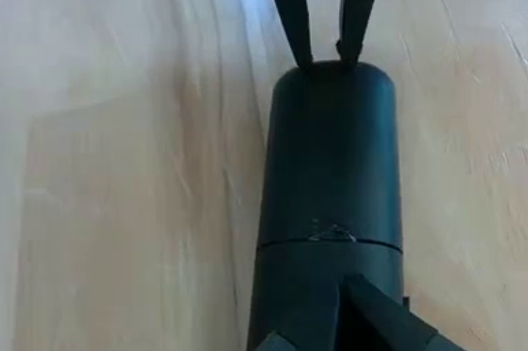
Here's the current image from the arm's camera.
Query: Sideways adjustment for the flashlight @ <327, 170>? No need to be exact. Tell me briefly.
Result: Roughly 5 millimeters to the left.
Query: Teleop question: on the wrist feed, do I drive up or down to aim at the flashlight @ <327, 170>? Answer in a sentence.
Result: Camera frame says up.
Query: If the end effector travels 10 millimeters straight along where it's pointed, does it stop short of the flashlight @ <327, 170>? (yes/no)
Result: Yes
